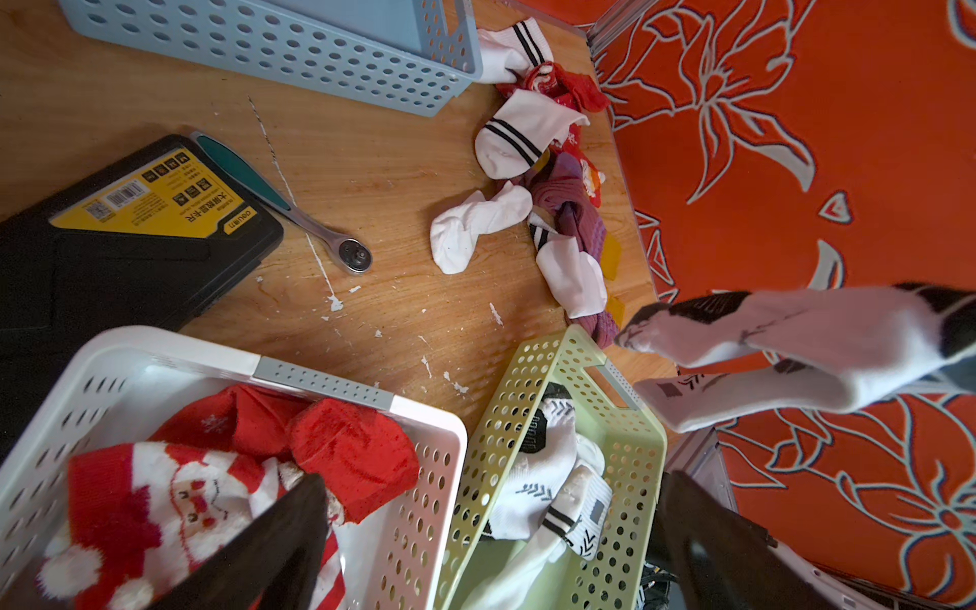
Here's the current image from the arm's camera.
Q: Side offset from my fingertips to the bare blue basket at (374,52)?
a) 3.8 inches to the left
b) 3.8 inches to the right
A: a)
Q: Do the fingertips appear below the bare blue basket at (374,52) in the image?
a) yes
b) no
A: a)
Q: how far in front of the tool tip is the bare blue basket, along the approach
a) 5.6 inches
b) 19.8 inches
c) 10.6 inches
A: c)
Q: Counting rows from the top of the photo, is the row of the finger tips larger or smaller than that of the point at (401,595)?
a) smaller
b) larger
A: a)
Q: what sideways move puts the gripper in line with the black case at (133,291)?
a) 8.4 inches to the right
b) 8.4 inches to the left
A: b)
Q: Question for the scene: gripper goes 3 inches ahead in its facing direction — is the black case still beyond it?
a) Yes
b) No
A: a)
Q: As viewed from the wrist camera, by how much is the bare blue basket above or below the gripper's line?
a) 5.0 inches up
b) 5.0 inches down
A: a)
